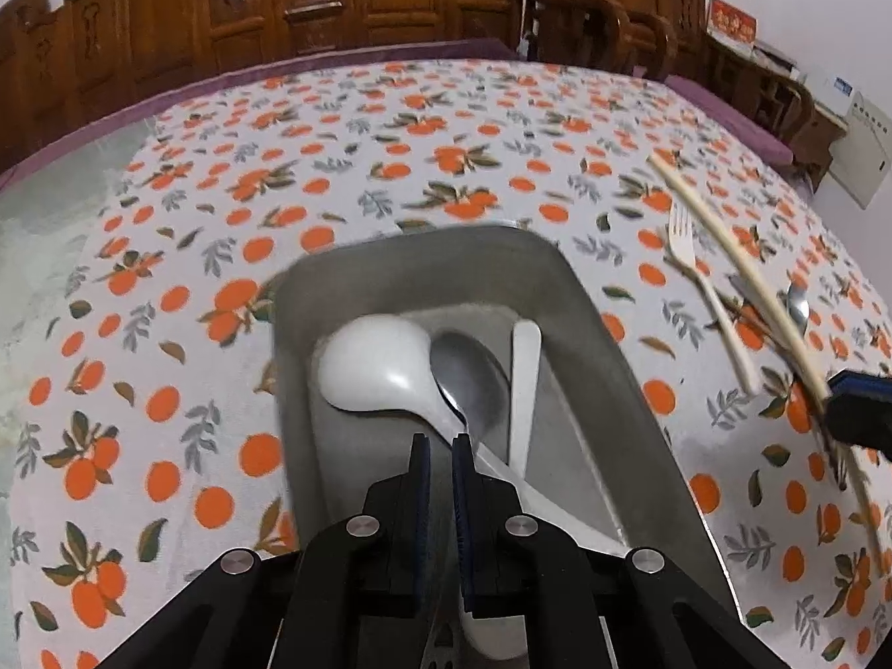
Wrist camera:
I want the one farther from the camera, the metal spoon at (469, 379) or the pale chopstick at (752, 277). the pale chopstick
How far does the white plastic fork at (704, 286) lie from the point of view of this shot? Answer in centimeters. 23.9 cm
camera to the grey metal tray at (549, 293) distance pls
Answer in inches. 7.2 in
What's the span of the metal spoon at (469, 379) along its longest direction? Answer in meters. 0.055 m
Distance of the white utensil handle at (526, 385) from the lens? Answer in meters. 0.182 m
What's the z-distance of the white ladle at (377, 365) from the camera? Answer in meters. 0.164 m
